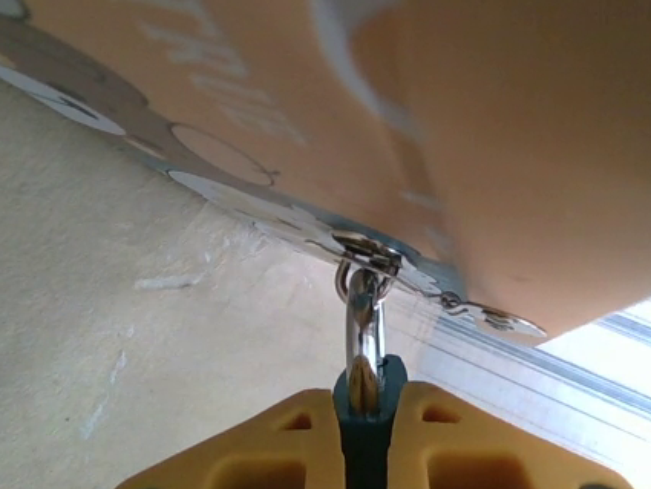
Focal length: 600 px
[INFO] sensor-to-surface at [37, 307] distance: 10 cm
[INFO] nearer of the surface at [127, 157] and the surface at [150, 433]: The surface at [127, 157]
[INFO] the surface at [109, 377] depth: 13 cm
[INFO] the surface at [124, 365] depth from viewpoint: 13 cm
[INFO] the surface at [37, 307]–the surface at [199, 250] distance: 4 cm
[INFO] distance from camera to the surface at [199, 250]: 14 cm
